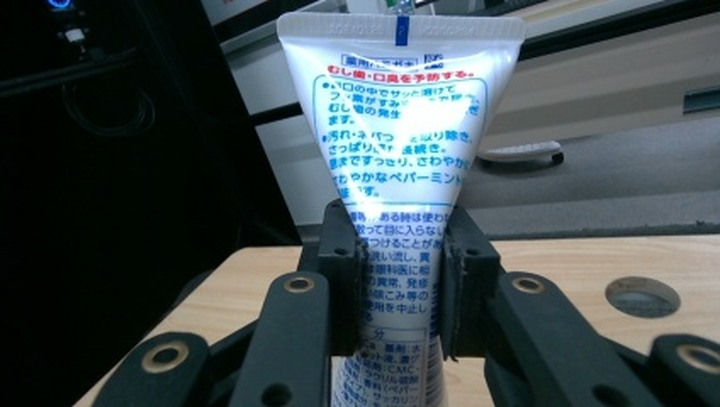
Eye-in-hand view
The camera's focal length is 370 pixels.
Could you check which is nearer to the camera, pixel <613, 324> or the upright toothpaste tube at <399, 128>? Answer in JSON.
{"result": "upright toothpaste tube at <399, 128>"}
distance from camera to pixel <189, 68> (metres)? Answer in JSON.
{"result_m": 1.34}
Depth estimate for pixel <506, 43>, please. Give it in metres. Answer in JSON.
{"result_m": 0.09}
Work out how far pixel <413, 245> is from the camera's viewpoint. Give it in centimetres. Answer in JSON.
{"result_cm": 9}
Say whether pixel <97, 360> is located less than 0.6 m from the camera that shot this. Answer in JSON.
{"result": false}
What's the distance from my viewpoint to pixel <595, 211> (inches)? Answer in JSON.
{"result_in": 53}
